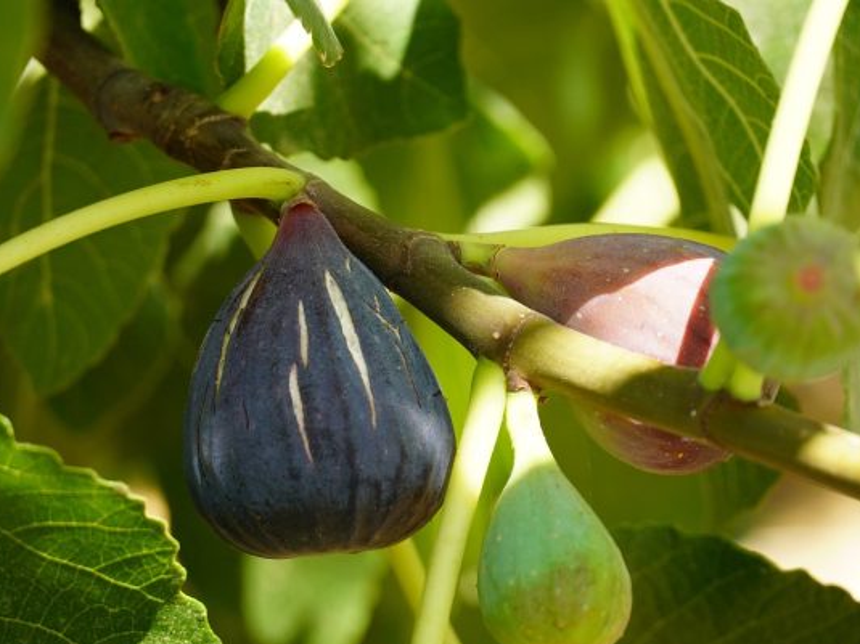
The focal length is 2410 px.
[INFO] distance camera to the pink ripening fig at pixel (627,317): 0.426 metres
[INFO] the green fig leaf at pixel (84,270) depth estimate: 0.628 metres
